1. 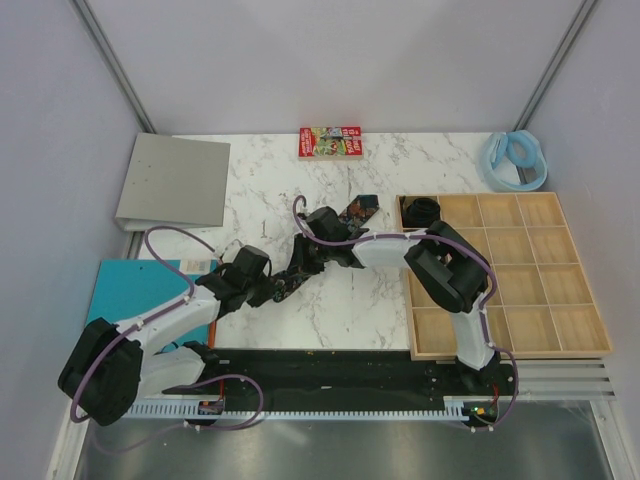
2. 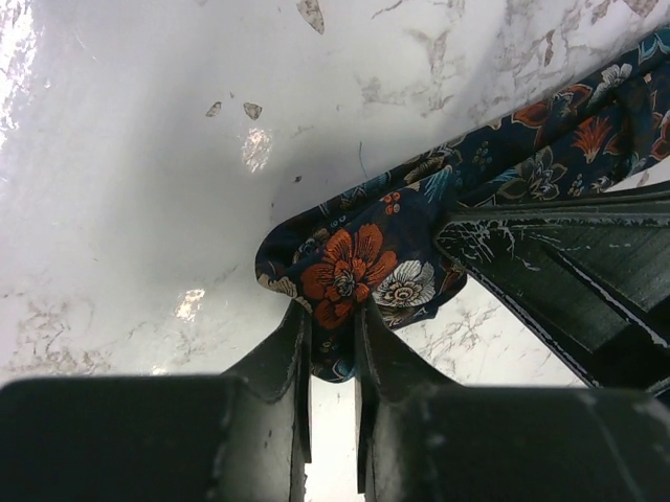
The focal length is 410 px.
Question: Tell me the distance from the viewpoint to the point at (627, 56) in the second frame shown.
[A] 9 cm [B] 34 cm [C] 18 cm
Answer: [C]

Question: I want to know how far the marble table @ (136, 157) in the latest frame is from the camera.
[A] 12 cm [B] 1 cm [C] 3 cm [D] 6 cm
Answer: [A]

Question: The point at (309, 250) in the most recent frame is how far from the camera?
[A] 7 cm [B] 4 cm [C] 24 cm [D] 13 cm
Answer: [D]

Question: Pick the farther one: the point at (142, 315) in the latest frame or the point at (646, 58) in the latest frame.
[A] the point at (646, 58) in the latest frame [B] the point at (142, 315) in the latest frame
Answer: [A]

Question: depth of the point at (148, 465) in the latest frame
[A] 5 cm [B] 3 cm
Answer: [B]

